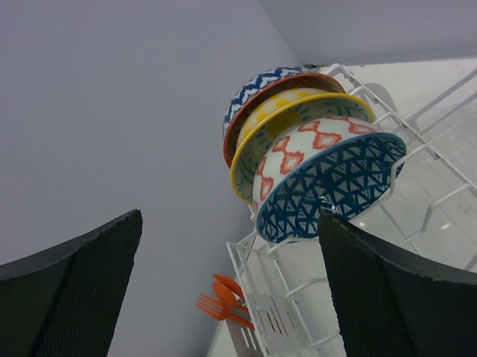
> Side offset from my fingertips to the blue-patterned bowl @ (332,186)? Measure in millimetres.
Right by 89 millimetres.
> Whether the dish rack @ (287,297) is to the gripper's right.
Yes.
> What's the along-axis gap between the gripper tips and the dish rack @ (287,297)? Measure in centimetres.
9.1 centimetres.
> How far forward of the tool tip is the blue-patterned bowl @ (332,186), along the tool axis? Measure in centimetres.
8.9 centimetres.
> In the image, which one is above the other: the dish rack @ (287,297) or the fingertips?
The fingertips.
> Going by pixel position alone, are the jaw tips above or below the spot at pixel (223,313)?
Above.
